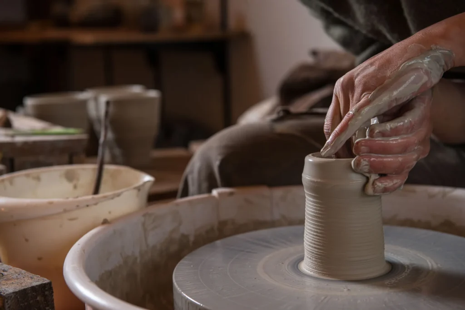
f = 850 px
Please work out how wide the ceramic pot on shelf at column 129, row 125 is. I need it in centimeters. 13.9 cm
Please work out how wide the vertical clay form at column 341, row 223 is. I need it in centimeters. 9.8 cm
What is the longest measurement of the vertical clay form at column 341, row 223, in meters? 0.164 m
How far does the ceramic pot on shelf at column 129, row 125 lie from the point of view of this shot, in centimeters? 182.0 cm
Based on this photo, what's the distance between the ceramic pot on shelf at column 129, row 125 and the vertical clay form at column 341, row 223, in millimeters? 853 mm
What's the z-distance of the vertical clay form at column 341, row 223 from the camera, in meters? 1.059 m
